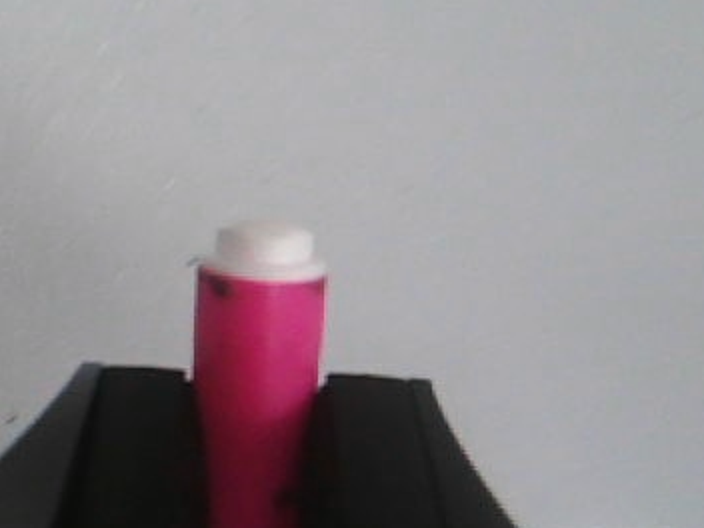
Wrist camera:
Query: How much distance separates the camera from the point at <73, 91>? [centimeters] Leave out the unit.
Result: 19.5
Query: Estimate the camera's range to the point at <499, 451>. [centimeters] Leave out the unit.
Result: 21.2
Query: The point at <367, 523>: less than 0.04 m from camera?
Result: No
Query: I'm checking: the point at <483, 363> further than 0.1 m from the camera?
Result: Yes
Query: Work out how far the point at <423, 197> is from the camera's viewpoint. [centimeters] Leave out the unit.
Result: 21.0
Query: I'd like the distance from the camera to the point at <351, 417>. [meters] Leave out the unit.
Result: 0.107
